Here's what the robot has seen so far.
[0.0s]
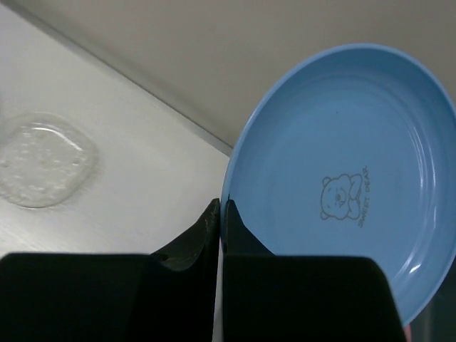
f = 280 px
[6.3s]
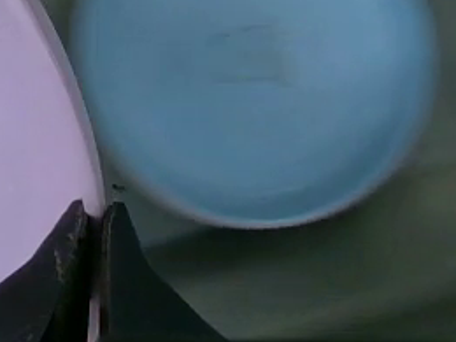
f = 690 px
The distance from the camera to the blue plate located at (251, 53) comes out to forty-two centimetres.
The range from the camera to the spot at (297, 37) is forty-two centimetres.
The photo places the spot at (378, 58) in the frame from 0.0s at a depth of sixteen centimetres.
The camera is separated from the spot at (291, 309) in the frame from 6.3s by forty-one centimetres.
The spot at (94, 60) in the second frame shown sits forty centimetres from the camera.
